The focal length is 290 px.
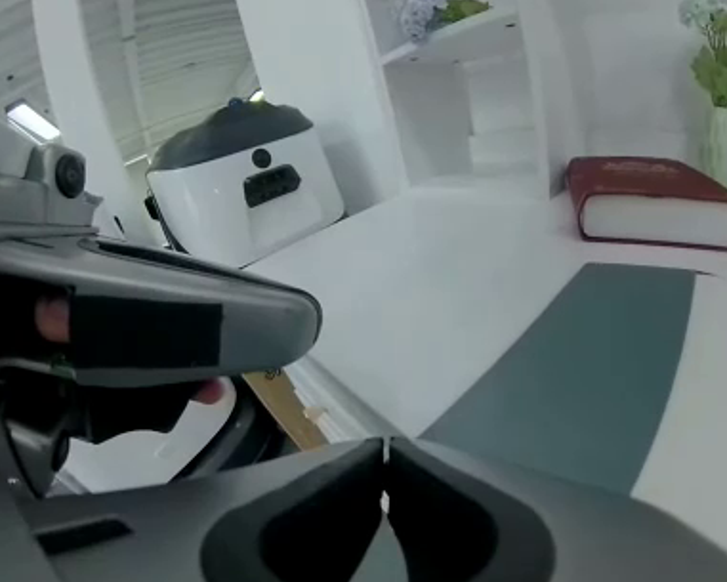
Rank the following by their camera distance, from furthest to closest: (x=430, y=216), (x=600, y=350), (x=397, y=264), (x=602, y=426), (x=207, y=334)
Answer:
(x=430, y=216), (x=397, y=264), (x=600, y=350), (x=602, y=426), (x=207, y=334)

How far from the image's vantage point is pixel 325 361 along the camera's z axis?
7.70 inches

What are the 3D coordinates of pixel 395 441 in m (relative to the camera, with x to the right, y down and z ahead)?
(0.011, 0.056, 0.099)

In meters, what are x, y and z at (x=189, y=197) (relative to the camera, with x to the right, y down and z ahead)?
(-0.455, -0.244, 0.685)

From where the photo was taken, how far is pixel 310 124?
84.5cm

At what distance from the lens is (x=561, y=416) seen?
11.5 centimetres

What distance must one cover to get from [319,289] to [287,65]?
128.8 cm

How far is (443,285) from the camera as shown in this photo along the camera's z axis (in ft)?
0.772

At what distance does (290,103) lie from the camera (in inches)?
47.33

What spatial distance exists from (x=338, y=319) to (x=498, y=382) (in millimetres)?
138

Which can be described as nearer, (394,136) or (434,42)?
(434,42)

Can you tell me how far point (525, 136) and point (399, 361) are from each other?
590 mm

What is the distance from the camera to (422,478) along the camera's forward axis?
78mm

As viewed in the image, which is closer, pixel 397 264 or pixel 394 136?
pixel 397 264

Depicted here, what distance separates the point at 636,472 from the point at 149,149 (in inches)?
228.45

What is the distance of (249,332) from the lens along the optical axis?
0.282 ft

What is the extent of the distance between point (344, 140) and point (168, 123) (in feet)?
16.380

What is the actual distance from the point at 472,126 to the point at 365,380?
67.5cm

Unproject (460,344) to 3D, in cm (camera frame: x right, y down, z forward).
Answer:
(6.1, 3.4, 17.2)

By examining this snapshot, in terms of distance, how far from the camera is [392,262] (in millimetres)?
302

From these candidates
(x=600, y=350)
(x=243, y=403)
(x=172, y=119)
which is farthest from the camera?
(x=172, y=119)

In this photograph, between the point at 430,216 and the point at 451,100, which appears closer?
the point at 430,216

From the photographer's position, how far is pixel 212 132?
2.157ft
